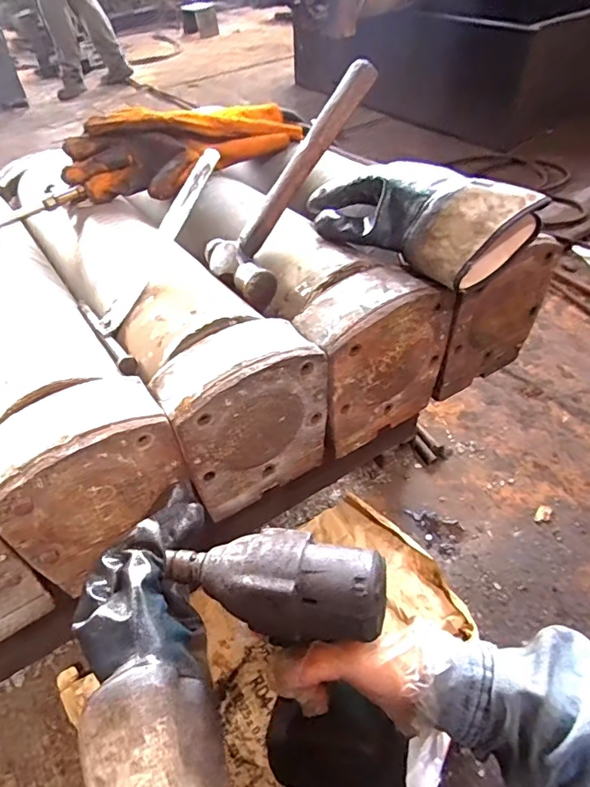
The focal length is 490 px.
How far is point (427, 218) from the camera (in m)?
0.500
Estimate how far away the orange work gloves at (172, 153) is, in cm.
72.2
